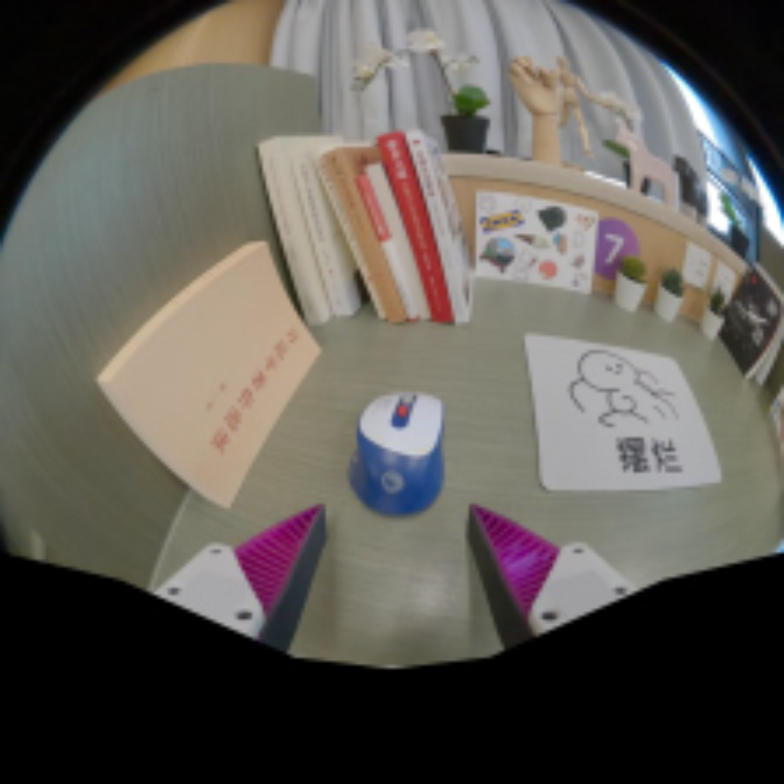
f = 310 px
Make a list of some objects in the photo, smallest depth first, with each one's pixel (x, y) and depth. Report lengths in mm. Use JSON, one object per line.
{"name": "blue and white mouse", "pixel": [397, 467], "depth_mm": 202}
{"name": "beige book", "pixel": [211, 372], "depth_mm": 221}
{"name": "white book", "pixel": [274, 155], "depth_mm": 241}
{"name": "red book", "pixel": [397, 159], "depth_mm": 245}
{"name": "white mouse pad", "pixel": [607, 418], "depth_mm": 247}
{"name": "brown book", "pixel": [341, 166], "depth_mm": 255}
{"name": "white book", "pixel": [376, 173], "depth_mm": 263}
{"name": "white book", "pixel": [439, 197], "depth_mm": 272}
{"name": "small potted plant", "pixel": [631, 285], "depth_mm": 357}
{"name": "white book", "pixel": [337, 267], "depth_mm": 357}
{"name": "purple round sign", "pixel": [617, 239], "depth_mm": 360}
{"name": "sticker sheet", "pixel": [526, 239], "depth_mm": 413}

